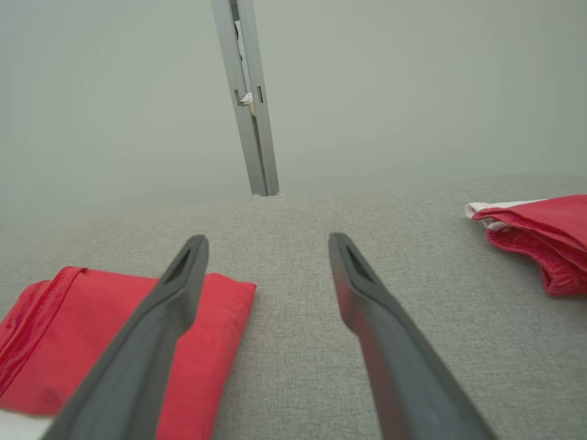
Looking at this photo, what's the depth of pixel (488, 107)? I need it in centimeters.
about 66.9 centimeters
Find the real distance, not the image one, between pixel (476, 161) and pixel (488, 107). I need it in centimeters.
about 11.8 centimeters
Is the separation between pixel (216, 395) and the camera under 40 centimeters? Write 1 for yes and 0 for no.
1
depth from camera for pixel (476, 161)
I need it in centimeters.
about 72.6 centimeters
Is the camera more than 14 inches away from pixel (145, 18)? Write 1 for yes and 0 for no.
1
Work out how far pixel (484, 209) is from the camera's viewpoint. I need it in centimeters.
about 32.0 centimeters
